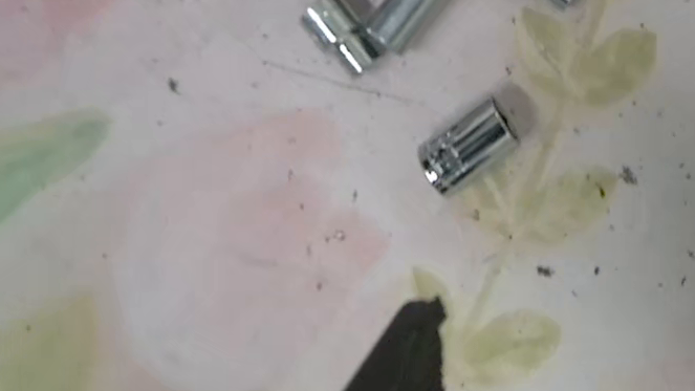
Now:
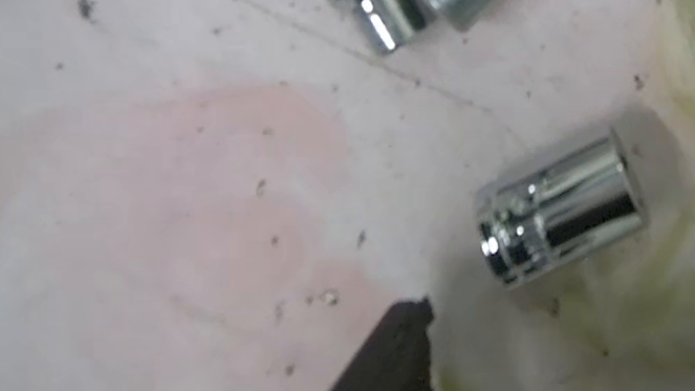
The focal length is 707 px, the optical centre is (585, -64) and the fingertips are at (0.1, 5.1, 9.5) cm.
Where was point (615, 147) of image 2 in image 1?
[496, 108]
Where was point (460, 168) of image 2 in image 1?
[409, 140]
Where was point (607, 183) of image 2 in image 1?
[491, 123]
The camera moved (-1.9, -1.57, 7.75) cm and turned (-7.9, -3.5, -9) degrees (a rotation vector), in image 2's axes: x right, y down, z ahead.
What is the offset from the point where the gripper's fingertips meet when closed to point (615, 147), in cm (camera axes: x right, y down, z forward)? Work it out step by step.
Same point in image 1: (496, 108)
Lens distortion: small
Without the rotation = (496, 108) rotated by (7.9, 3.5, 9) degrees = (523, -5)
Parallax in y = -5 - 147 = -152 px
Pixels from centre = -5 - (-64) = 59 px
Depth = (focal length * move down - pixels from centre * move ahead) / parallax = (707 * (-1.57) - 59 * 7.75) / (-152) = (-1109.99 - 457.25) / (-152) = -1567.24 / (-152) = 10.3 cm
Right of the camera ~ 0.4 cm
Down from the camera ~ 2.9 cm
From the fingertips = (right, down, depth) - fingertips = (0.4, 2.9, 10.3) - (0.1, 5.1, 9.5) = (0.3, -2.2, 0.8) cm
Between the fingers? no
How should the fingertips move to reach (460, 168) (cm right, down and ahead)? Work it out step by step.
Same point in image 1: (409, 140)
Lens distortion: small
Without the rotation = (409, 140) rotated by (7.9, 3.5, 9) degrees = (437, 11)
Parallax in y = 11 - 168 = -157 px
Pixels from centre = 11 - (-64) = 75 px
Depth = (focal length * move down - pixels from centre * move ahead) / parallax = (707 * (-1.57) - 75 * 7.75) / (-157) = (-1109.99 - 581.25) / (-157) = -1691.24 / (-157) = 10.8 cm
Right of the camera ~ -1.9 cm
Down from the camera ~ 3.3 cm
From the fingertips = (right, down, depth) - fingertips = (-1.9, 3.3, 10.8) - (0.1, 5.1, 9.5) = (-2.0, -1.8, 1.3) cm
Between the fingers? no
